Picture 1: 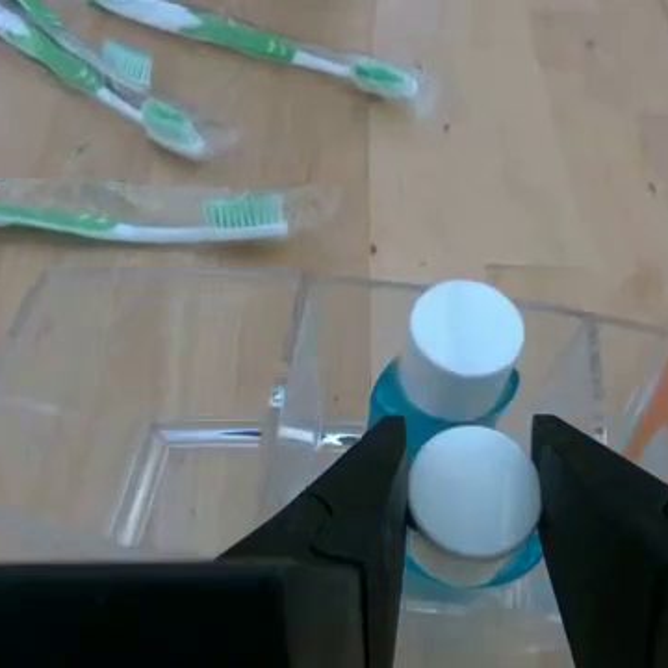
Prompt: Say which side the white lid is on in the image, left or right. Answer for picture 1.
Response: Right.

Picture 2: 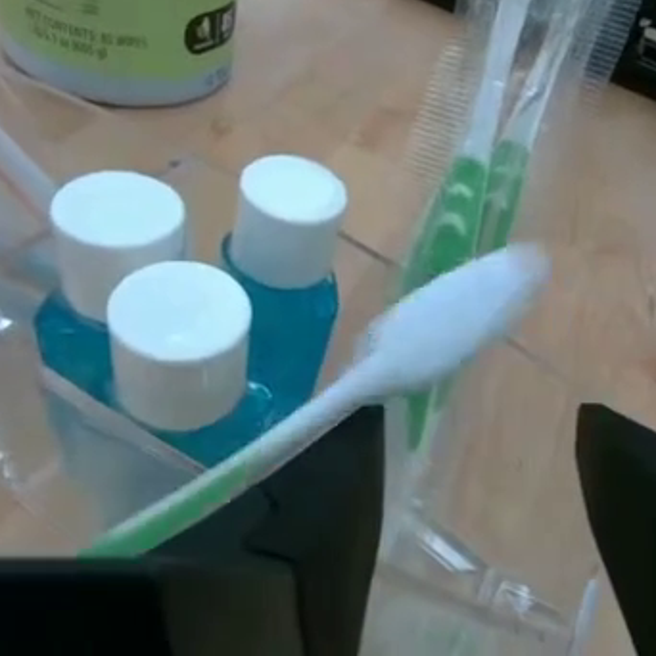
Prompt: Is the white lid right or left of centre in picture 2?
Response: Left.

